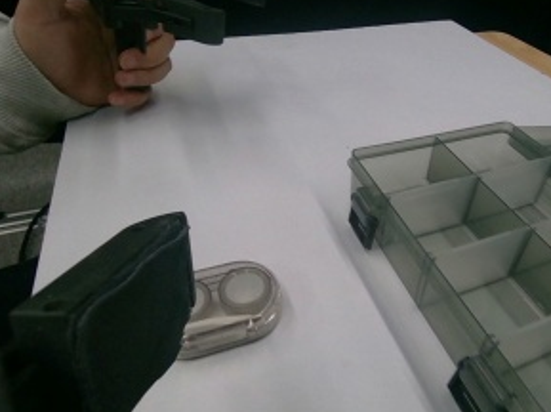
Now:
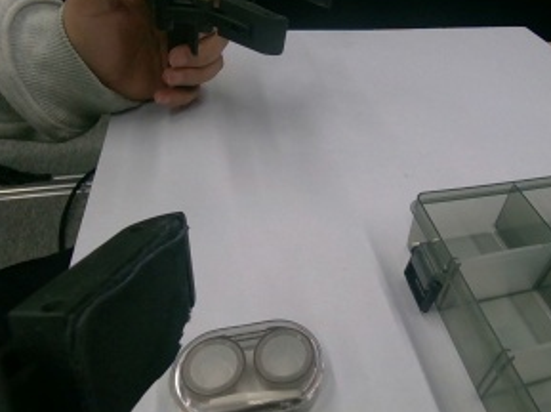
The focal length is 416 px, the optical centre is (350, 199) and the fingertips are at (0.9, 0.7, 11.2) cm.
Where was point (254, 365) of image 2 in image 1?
[219, 297]
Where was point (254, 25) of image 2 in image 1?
[195, 18]
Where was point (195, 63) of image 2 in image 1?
[145, 64]
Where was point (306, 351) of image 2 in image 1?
[263, 283]
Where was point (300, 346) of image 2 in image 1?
[258, 280]
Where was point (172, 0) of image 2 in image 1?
[118, 2]
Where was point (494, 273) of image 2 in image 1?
[423, 207]
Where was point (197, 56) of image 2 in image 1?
[146, 55]
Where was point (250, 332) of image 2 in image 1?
[214, 275]
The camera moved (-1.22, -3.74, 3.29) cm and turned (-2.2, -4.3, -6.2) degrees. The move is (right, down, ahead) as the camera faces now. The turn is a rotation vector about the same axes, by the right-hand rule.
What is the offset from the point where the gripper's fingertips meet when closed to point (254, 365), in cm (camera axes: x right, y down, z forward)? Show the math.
Same point in image 1: (219, 297)
Lens distortion: small
With the camera's turn undone = (219, 297) rotated by (2.2, 4.3, 6.2) degrees = (245, 266)
Shift in y = 266 − 365 = -99 px
Pixels from centre = 266 − 199 = 67 px
Depth = (focal length × move down − pixels from centre × move ahead) / shift = (416 × (-3.74) − 67 × 3.29) / (-99) = (-1555.84 − 220.43) / (-99) = -1776.27 / (-99) = 17.9 cm
Right of the camera = (x − centre x) × depth / focal length = (254 − 350) × 17.9 / 416 = -4.1 cm
Down from the camera = (y − centre y) × depth / focal length = (365 − 199) × 17.9 / 416 = 7.1 cm
From the fingertips = (right, down, depth) − fingertips = (-4.1, 7.1, 17.9) − (0.9, 0.7, 11.2) = (-5.0, 6.4, 6.7) cm
Between the fingers? no
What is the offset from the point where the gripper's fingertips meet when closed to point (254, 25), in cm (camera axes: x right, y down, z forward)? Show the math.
Same point in image 1: (195, 18)
Lens distortion: small
With the camera's turn undone = (195, 18) rotated by (2.2, 4.3, 6.2) degrees = (248, -11)
Shift in y = -11 − 25 = -36 px
Pixels from centre = -11 − 199 = -210 px
Depth = (focal length × move down − pixels from centre × move ahead) / shift = (416 × (-3.74) − (-210) × 3.29) / (-36) = (-1555.84 − (-690.9)) / (-36) = -864.94 / (-36) = 24.0 cm
Right of the camera = (x − centre x) × depth / focal length = (254 − 350) × 24.0 / 416 = -5.5 cm
Down from the camera = (y − centre y) × depth / focal length = (25 − 199) × 24.0 / 416 = -10.0 cm
From the fingertips = (right, down, depth) − fingertips = (-5.5, -10.0, 24.0) − (0.9, 0.7, 11.2) = (-6.4, -10.7, 12.8) cm
Between the fingers? no
